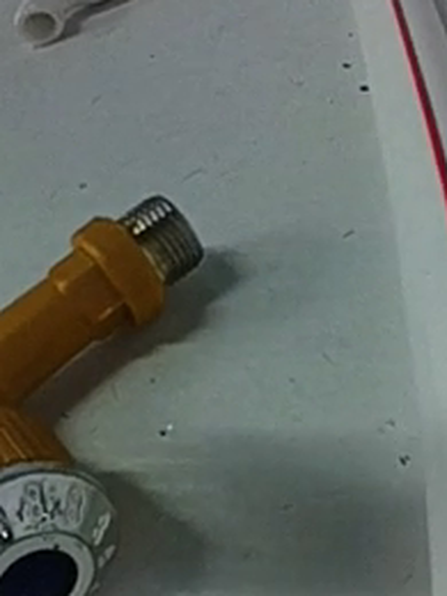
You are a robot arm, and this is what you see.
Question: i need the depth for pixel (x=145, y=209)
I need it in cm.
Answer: 18.3

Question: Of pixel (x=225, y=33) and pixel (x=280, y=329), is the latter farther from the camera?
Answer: No.

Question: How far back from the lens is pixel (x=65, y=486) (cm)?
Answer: 12.7

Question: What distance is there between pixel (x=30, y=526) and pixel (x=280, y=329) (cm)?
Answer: 7.7

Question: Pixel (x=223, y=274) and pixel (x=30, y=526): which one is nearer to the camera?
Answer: pixel (x=30, y=526)

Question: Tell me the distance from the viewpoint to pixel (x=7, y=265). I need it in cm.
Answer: 22.2

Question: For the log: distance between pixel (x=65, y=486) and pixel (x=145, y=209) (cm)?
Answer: 7.7

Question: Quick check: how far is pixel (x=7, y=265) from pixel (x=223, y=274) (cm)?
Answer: 6.8

